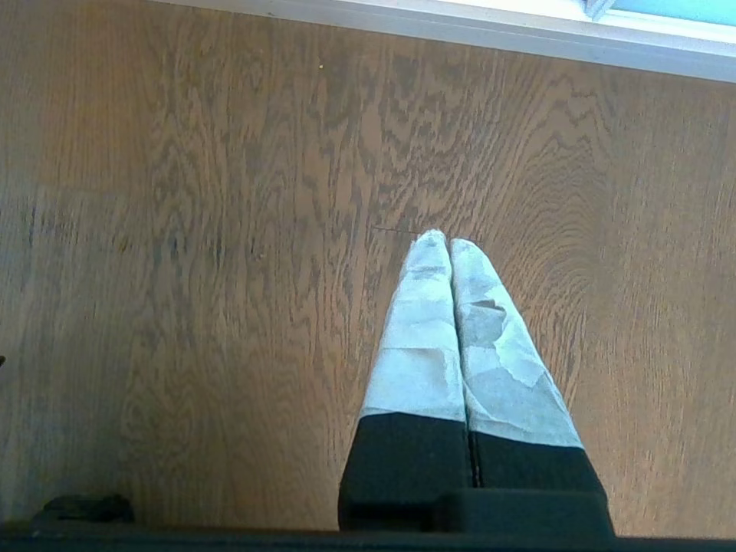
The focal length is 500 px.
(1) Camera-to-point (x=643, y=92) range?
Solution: 54.6 cm
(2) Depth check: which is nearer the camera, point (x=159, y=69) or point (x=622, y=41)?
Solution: point (x=622, y=41)
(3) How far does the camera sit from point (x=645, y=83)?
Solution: 54.5 cm
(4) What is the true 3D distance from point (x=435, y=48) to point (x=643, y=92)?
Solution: 24.7 cm
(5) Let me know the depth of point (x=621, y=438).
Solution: 56.7 cm
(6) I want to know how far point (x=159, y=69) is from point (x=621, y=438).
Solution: 69.3 cm
